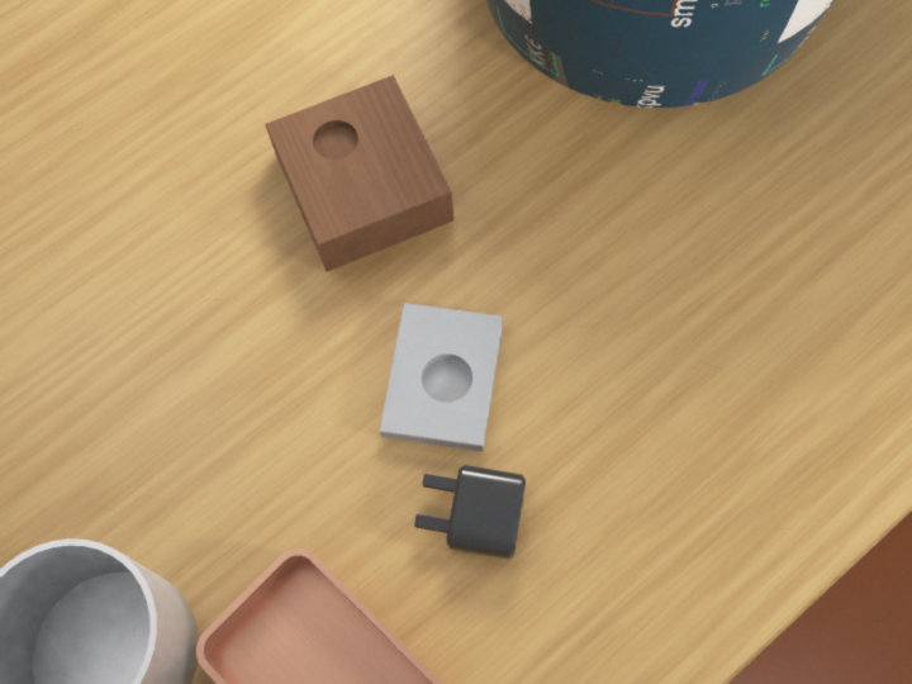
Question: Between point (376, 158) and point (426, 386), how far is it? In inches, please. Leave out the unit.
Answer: 5.3

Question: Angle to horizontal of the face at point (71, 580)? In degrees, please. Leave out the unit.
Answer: 89

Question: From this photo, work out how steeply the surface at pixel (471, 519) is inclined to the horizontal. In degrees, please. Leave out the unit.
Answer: 0

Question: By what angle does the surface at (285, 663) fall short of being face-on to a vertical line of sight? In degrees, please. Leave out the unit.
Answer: 0

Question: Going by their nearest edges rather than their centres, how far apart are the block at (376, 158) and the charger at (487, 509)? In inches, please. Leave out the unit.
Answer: 5.5

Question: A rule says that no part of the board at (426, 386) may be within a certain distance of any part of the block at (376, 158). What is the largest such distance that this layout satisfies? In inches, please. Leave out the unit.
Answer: 1.6

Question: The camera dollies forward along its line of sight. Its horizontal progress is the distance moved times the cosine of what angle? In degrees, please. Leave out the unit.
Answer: 68

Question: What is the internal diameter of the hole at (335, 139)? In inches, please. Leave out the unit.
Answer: 1.0

